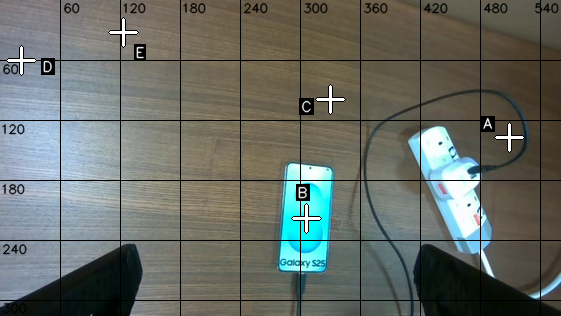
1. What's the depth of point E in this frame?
36.5 cm
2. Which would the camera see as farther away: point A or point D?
Point A
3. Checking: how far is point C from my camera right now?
43.3 cm
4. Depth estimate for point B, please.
39.1 cm
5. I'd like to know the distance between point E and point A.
66.2 cm
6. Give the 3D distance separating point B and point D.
39.8 cm
